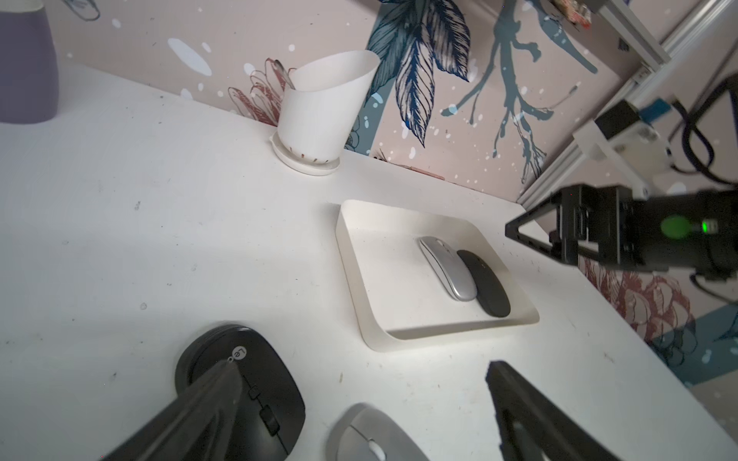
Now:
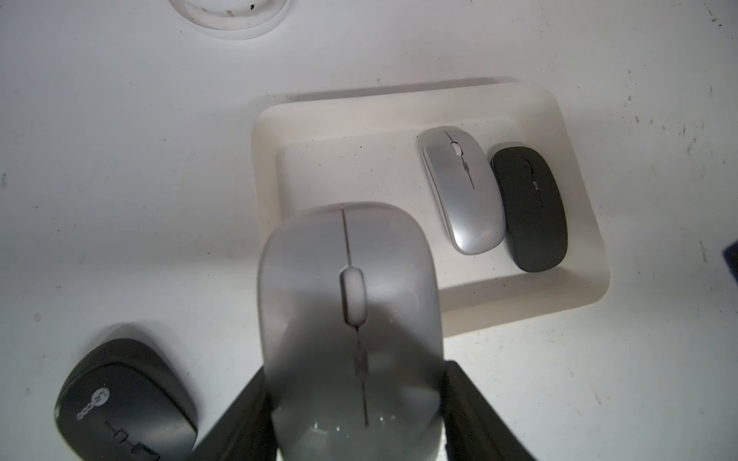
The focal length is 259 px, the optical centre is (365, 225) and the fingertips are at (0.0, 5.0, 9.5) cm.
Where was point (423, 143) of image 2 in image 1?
[421, 240]
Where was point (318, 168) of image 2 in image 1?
[364, 242]
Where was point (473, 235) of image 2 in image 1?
[464, 288]
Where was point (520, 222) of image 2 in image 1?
[485, 284]
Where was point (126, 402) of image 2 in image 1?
[259, 362]
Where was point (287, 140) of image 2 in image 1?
[347, 224]
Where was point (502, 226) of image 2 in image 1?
[475, 288]
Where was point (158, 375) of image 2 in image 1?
[275, 352]
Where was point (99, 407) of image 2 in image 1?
[238, 361]
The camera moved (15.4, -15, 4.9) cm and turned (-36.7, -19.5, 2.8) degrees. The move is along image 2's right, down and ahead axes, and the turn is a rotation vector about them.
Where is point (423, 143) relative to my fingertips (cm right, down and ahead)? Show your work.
Same point in image 1: (421, 240)
Lens distortion: small
Without the rotation = (421, 240) rotated by (36.7, 19.5, -2.8) degrees = (550, 30)
Disparity in x = 550 - 423 = 127 px
Pixels from centre = 550 - 365 = 185 px
Depth = (focal length × move right - pixels from centre × move ahead) / disparity = (259 × 15.4 - 185 × 4.9) / 127 = (3988.6 - 906.5) / 127 = 3082.1 / 127 = 24.3 cm
Right of the camera ≈ 5.5 cm
Down from the camera ≈ -7.2 cm
From the fingertips = (right, down, depth) - fingertips = (5.5, -7.2, 24.3) - (0.0, 5.0, 9.5) = (5.5, -12.2, 14.8) cm
Between the fingers? no
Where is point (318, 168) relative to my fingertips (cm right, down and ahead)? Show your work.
Same point in image 1: (364, 242)
Lens distortion: small
Without the rotation = (364, 242) rotated by (36.7, 19.5, -2.8) degrees = (464, 47)
Disparity in x = 464 - 318 = 146 px
Pixels from centre = 464 - 365 = 99 px
Depth = (focal length × move right - pixels from centre × move ahead) / disparity = (259 × 15.4 - 99 × 4.9) / 146 = (3988.6 - 485.1) / 146 = 3503.5 / 146 = 24.0 cm
Right of the camera ≈ -4.3 cm
Down from the camera ≈ -4.9 cm
From the fingertips = (right, down, depth) - fingertips = (-4.3, -4.9, 24.0) - (0.0, 5.0, 9.5) = (-4.3, -9.9, 14.5) cm
Between the fingers? no
